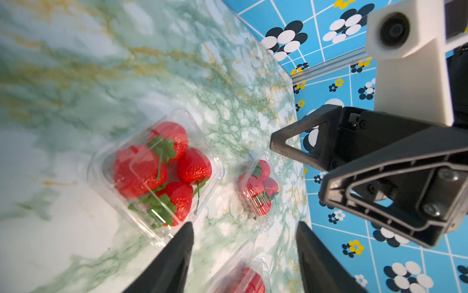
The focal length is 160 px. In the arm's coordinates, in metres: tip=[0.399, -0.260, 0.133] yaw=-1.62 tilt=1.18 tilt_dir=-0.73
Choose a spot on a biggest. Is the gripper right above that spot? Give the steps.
Biggest: at (156, 172)
Going straight down, the gripper lands at: (146, 219)
Gap right in the image ≈ -0.006 m (measured in the arm's xy plane; from this camera angle, the point appears right of the landing spot)
Gap up in the image ≈ 0.038 m
Image right, in the arm's axes = (cos(yaw), sin(yaw)) = (cos(-1.62), sin(-1.62)) = (-0.049, -0.999)
Image up, in the arm's axes = (-sin(yaw), cos(yaw)) = (0.999, -0.049)
Move = gap right · image right + gap up · image up = -0.006 · (-0.049, -0.999) + 0.038 · (0.999, -0.049) = (0.038, 0.004) m
Target = tip + move = (0.399, -0.260) + (0.038, 0.004) = (0.437, -0.256) m
Length of the move = √(0.038² + 0.004²) = 0.038 m
Lined up (within 0.02 m)? 0.038 ≥ 0.02, so no
